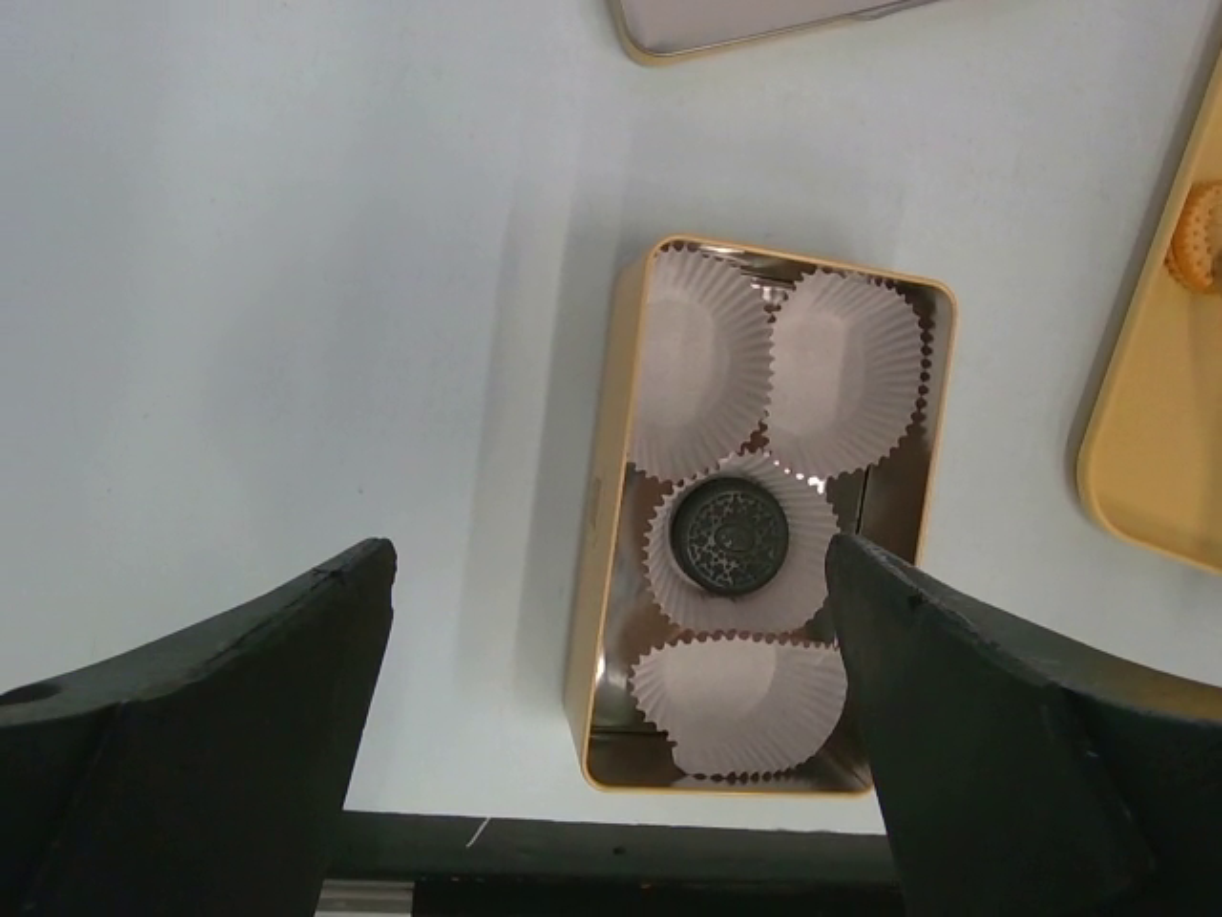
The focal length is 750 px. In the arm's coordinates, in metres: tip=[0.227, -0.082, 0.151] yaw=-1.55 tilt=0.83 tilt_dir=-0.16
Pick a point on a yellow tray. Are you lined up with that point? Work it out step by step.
Yellow tray: at (1152, 447)
Going straight down, the gripper lands at: (543, 487)
Gap right in the picture ≈ 0.278 m
Gap up in the picture ≈ 0.011 m
Picture right, in the arm's axes = (cos(yaw), sin(yaw)) = (cos(-1.55), sin(-1.55)) = (0.021, -1.000)
Picture up, in the arm's axes = (-sin(yaw), cos(yaw)) = (1.000, 0.021)
Move = gap right * picture right + gap up * picture up = 0.278 * (0.021, -1.000) + 0.011 * (1.000, 0.021) = (0.017, -0.278) m
Goal = tip + move = (0.227, -0.082) + (0.017, -0.278) = (0.244, -0.360) m
Length of the move = sqrt(0.017^2 + (-0.278)^2) = 0.279 m
Lined up (within 0.02 m)? 0.279 >= 0.02, so no
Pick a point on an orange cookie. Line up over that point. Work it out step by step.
Orange cookie: at (1194, 276)
Going straight down, the gripper lands at: (543, 487)
Gap right in the picture ≈ 0.283 m
Gap up in the picture ≈ 0.086 m
Picture right, in the arm's axes = (cos(yaw), sin(yaw)) = (cos(-1.55), sin(-1.55)) = (0.021, -1.000)
Picture up, in the arm's axes = (-sin(yaw), cos(yaw)) = (1.000, 0.021)
Move = gap right * picture right + gap up * picture up = 0.283 * (0.021, -1.000) + 0.086 * (1.000, 0.021) = (0.092, -0.281) m
Goal = tip + move = (0.227, -0.082) + (0.092, -0.281) = (0.319, -0.363) m
Length of the move = sqrt(0.092^2 + (-0.281)^2) = 0.296 m
Lined up before the move (within 0.02 m)? 0.296 >= 0.02, so no
